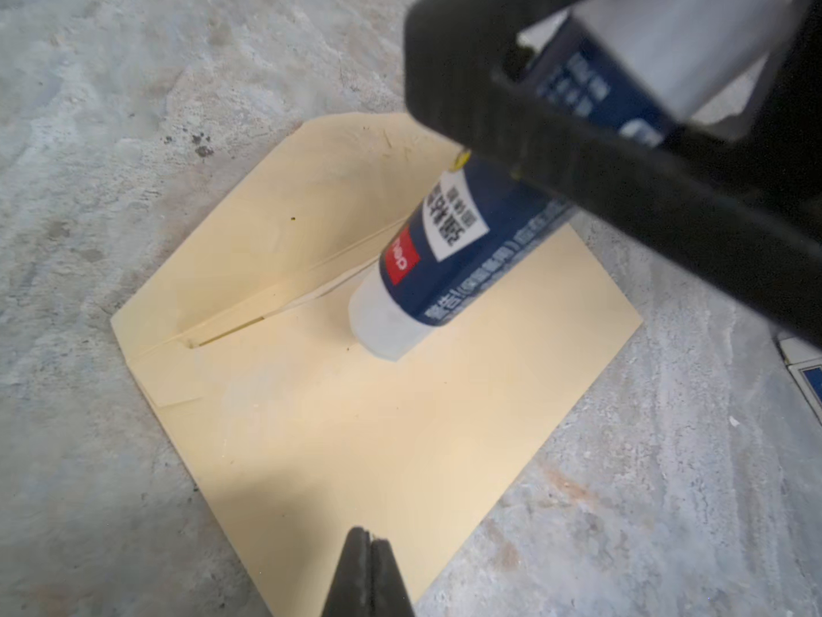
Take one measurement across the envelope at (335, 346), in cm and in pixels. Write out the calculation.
Physical span ≈ 14.5 cm
Endpoints: (203, 221), (497, 499)
Apparent span = √((497 − 203)² + (499 − 221)²) = 405 px
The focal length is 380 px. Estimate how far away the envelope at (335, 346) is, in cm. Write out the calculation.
Distance from the camera = focal length × physical span ÷ apparent span = 380 × 14.5 ÷ 405 = 13.6 cm
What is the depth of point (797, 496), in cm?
20.8
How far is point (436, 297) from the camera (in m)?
0.089
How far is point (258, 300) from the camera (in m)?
0.142
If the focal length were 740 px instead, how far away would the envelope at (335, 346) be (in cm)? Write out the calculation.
Distance from the camera = focal length × physical span ÷ apparent span = 740 × 14.5 ÷ 405 = 26.5 cm
